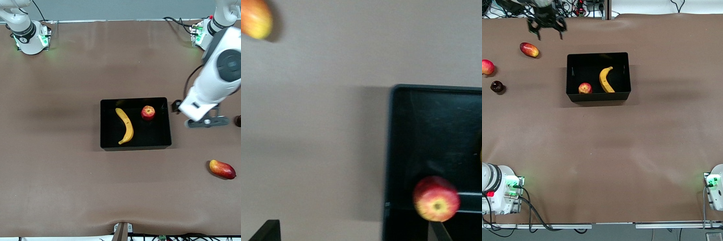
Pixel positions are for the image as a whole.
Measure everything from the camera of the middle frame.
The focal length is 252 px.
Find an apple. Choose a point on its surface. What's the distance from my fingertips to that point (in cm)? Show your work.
Where the fingertips would meet: at (354, 234), depth ≈ 16.4 cm
Apple: at (435, 199), depth ≈ 39.2 cm
Ahead = object depth - fingertip depth = 39.2 - 16.4 = 22.8 cm
Right of the fingertips ≈ 11.3 cm
Down from the fingertips ≈ 3.1 cm
Distance = sqrt(ahead^2 + right^2 + down^2) = sqrt(22.8^2 + 11.3^2 + 3.1^2) = 25.6 cm
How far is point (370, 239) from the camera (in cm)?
49.2
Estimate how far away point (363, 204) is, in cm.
47.3
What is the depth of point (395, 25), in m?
0.389
